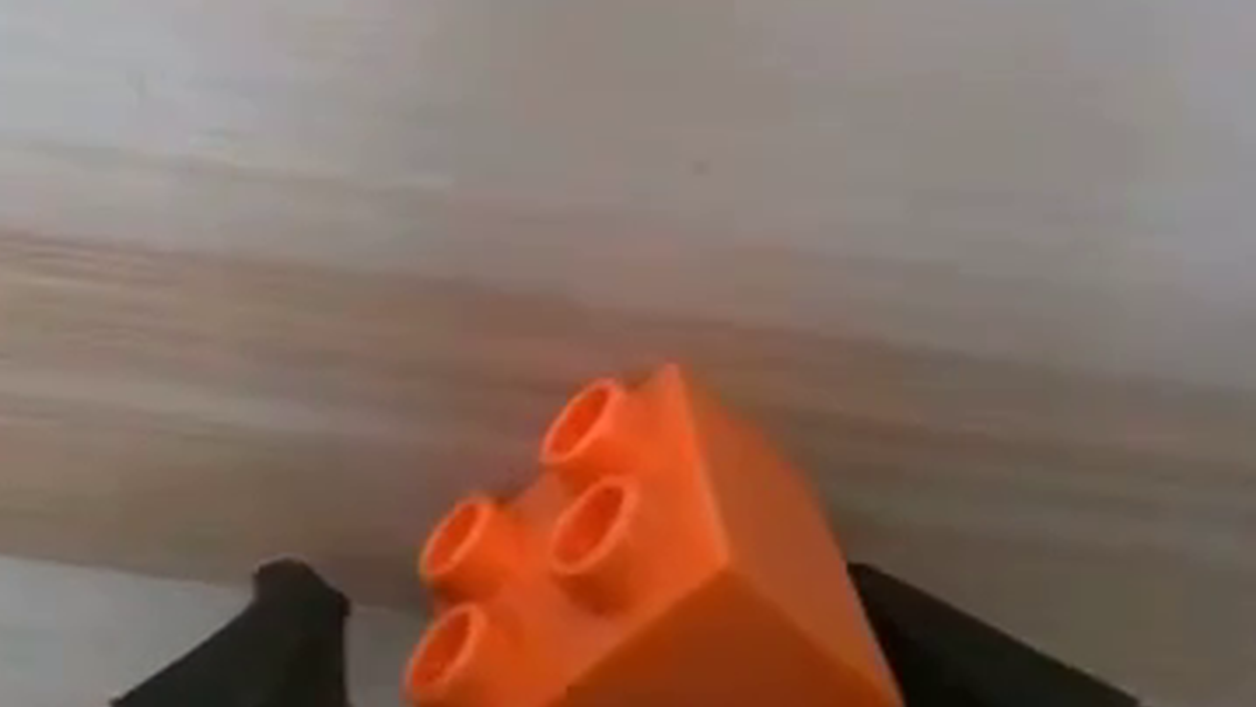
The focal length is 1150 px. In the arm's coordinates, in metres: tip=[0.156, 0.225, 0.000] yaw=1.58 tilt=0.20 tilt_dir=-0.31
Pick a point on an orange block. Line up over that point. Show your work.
Orange block: pixel (645, 666)
Spot straight below the gripper: (587, 626)
Gap right in the image ≈ 0.002 m
Gap up in the image ≈ 0.022 m (measured parallel to the ground, though from here the point appears below the landing spot)
Image right, in the arm's axes = (cos(yaw), sin(yaw)) = (cos(1.58), sin(1.58)) = (-0.009, 1.000)
Image up, in the arm's axes = (-sin(yaw), cos(yaw)) = (-1.000, -0.009)
Move = gap right * image right + gap up * image up = 0.002 * (-0.009, 1.000) + 0.022 * (-1.000, -0.009) = (-0.022, 0.002) m
Target = tip + move = (0.156, 0.225) + (-0.022, 0.002) = (0.134, 0.227) m
Distance to move = sqrt((-0.022)^2 + 0.002^2) = 0.022 m
Lined up before the move (within 0.02 m)? 0.022 >= 0.02, so no
